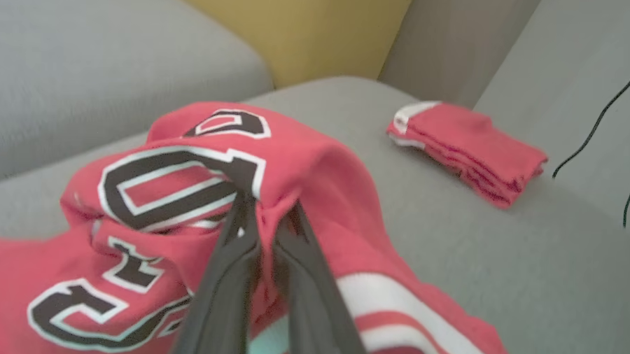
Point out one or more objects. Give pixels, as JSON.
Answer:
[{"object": "red jersey", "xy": [146, 192]}]

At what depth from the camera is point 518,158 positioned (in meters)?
0.422

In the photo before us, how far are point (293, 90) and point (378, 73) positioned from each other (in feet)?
1.342

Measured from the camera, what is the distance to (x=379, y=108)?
1.673 feet

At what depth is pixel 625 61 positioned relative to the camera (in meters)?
0.799

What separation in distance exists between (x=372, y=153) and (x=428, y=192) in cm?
7.3

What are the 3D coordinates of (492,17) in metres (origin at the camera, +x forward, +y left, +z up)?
(0.708, -0.348, 0.317)

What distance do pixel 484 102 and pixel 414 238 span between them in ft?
2.734

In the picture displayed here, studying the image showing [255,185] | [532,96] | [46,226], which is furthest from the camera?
[532,96]

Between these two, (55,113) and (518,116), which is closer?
(55,113)

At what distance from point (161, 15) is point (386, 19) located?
0.449 meters

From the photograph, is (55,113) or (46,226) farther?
(55,113)

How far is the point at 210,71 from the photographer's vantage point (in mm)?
528

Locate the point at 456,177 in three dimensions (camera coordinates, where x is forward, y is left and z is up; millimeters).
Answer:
(416, -160, 0)

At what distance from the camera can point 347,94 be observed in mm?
532

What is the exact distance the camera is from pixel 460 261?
1.035 feet

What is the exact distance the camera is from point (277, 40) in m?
0.657

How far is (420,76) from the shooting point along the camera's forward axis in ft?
2.761
